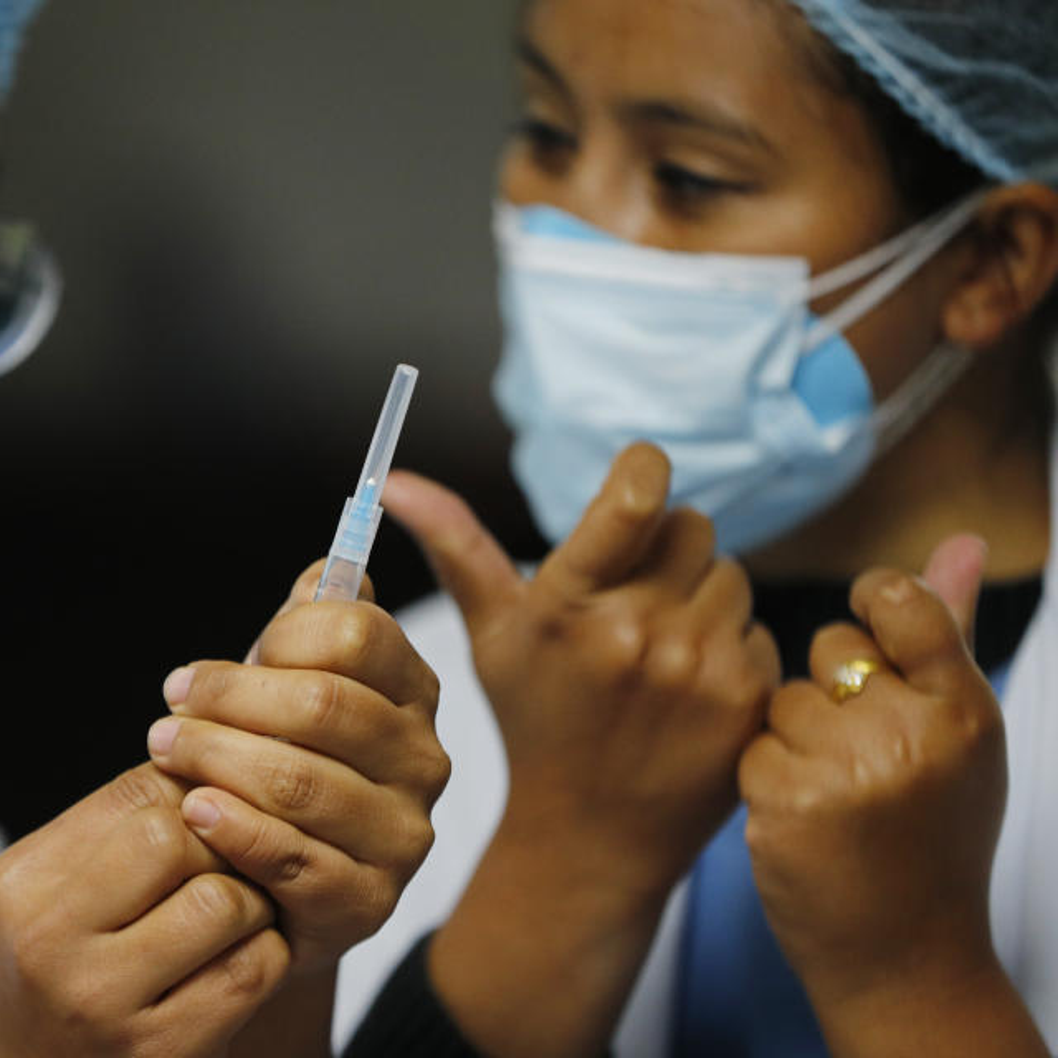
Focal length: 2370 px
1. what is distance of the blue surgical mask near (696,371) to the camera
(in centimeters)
68.2 centimeters
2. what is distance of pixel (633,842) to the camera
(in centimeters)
61.6 centimeters
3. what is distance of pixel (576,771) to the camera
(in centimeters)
61.5 centimeters
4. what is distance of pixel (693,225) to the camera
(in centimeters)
67.1 centimeters
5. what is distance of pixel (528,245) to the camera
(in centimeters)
69.9 centimeters
